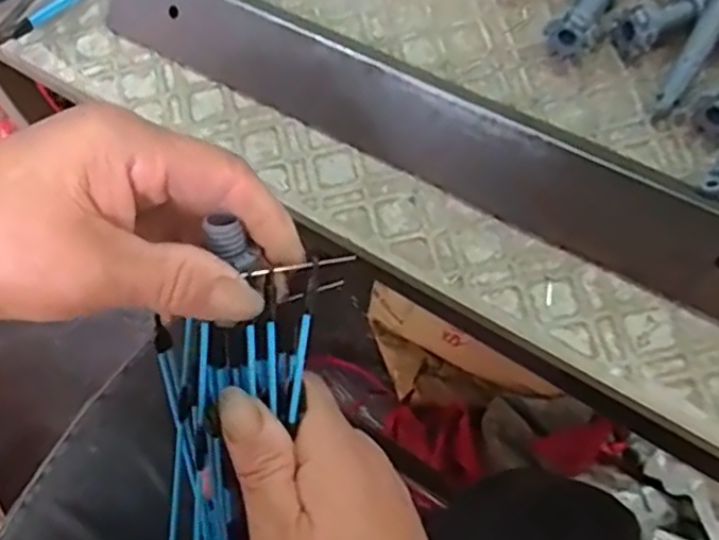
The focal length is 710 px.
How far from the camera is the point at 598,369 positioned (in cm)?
28.7

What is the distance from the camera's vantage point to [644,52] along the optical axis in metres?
0.340

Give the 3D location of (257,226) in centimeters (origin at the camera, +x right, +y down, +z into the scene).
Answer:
(-3.5, -1.4, 23.9)

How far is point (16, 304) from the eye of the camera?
0.202 metres

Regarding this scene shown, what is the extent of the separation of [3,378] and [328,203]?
36.64 inches

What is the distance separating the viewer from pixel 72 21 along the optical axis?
1.175 feet

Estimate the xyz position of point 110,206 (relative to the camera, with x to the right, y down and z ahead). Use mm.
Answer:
(-75, -19, 209)

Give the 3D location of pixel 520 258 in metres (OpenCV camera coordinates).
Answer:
(0.064, -0.003, 0.306)

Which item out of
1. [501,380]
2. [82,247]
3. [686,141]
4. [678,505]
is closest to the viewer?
[82,247]

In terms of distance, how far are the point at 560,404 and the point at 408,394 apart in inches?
7.89

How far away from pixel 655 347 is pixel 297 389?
139mm

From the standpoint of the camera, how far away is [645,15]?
326 mm

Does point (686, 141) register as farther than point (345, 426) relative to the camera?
Yes

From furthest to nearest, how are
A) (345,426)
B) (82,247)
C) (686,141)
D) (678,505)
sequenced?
1. (678,505)
2. (686,141)
3. (345,426)
4. (82,247)

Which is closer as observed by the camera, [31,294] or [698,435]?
[31,294]

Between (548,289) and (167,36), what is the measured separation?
212mm

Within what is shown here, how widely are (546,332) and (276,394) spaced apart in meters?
0.110

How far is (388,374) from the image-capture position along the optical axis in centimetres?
105.2

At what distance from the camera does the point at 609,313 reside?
0.297 metres

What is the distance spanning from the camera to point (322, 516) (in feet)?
0.774

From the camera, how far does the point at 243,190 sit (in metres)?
0.232

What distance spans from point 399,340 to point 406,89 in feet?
2.561
